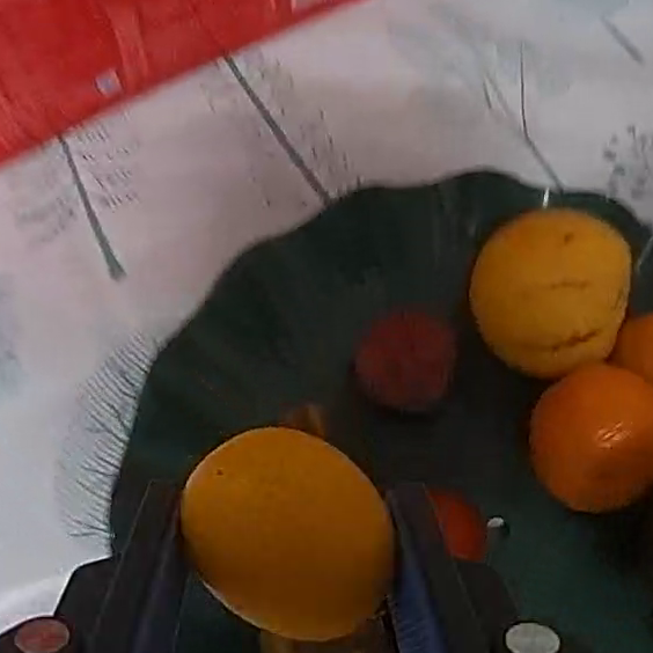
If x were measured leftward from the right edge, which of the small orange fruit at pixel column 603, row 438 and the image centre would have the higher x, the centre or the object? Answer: the centre
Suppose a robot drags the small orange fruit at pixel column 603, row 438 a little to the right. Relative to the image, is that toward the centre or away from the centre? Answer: away from the centre
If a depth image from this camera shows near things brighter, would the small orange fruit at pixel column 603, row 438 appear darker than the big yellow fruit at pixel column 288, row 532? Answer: yes
